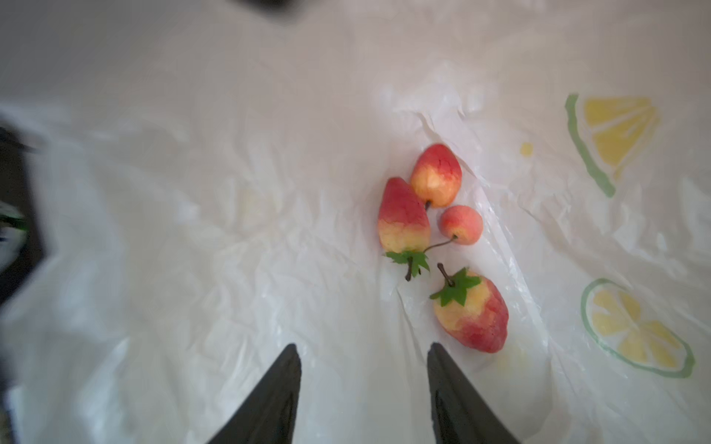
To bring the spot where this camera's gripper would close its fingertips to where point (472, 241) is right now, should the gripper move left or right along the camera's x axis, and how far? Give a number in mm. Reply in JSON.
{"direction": "right", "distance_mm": 113}

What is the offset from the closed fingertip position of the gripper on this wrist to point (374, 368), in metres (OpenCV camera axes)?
(0.010, 0.065, 0.108)

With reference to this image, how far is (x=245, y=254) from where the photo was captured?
21.8 cm

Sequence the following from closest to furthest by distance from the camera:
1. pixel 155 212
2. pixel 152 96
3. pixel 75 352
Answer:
pixel 75 352, pixel 155 212, pixel 152 96

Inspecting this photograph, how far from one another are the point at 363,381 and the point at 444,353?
138 mm

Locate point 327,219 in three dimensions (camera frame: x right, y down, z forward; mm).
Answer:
(-35, 2, 242)

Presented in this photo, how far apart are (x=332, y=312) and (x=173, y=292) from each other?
12.8cm

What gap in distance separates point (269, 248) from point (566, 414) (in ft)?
0.959

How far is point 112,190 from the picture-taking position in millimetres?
217

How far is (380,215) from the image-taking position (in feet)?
0.736

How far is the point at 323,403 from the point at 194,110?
0.289 meters

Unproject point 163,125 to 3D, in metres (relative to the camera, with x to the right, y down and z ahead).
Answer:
(-0.199, -0.085, 0.248)

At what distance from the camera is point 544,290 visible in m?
0.258

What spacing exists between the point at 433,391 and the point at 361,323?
13.1 centimetres

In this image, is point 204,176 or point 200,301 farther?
point 204,176

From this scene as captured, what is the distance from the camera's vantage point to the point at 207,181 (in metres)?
0.235

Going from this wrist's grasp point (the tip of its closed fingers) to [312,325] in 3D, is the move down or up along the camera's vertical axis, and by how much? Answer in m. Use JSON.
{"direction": "down", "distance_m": 0.034}

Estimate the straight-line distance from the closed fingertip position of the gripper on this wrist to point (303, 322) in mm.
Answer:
125

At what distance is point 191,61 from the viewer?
0.935ft

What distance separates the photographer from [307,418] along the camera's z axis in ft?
0.597

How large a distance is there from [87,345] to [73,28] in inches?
12.55

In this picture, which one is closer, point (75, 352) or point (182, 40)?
point (75, 352)

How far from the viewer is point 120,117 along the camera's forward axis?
0.242m

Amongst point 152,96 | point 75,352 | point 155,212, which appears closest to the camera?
point 75,352

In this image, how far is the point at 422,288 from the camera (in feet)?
0.769

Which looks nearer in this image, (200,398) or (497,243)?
(200,398)

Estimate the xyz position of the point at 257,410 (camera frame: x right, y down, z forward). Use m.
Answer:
(-0.027, 0.046, 0.063)
